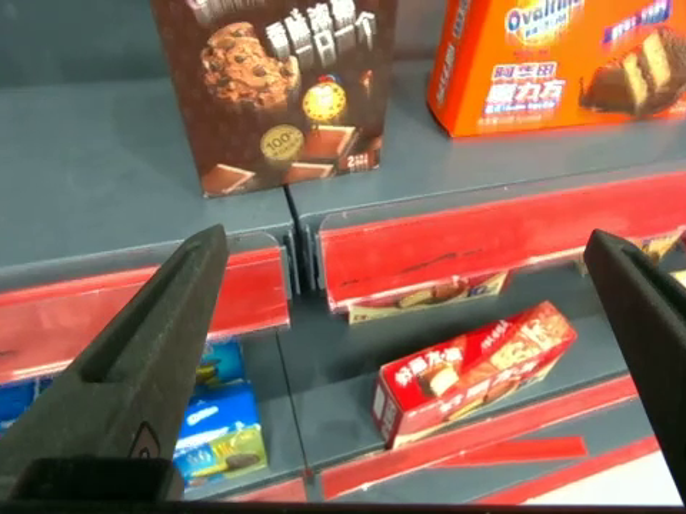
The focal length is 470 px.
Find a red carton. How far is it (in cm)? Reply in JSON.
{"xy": [459, 376], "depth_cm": 48.6}
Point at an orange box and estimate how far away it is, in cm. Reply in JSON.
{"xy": [552, 63], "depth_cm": 24.0}
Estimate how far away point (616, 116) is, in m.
0.281
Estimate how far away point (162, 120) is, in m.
0.258
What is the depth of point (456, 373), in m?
0.488
